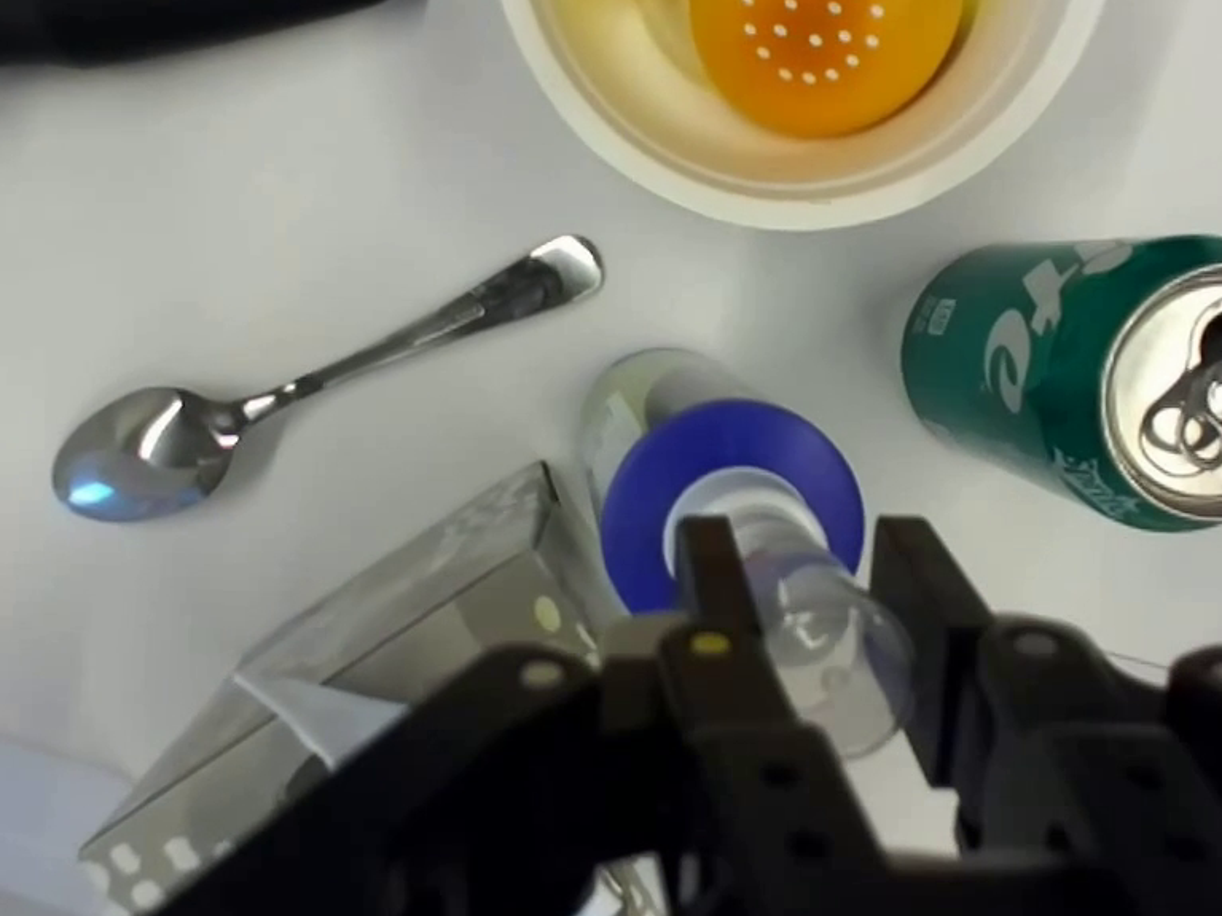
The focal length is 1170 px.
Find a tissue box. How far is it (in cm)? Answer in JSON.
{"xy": [497, 583], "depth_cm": 23.3}
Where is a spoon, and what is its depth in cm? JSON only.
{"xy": [144, 459], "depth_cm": 34.8}
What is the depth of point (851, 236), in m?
0.35
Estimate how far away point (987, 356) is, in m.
0.29
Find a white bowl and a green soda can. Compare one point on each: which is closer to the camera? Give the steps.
White bowl: pixel (598, 26), depth ~ 32.0 cm
Green soda can: pixel (1128, 368), depth ~ 24.4 cm
Compare the depths: 24.4 < 32.0
Answer: green soda can
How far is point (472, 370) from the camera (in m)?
0.36
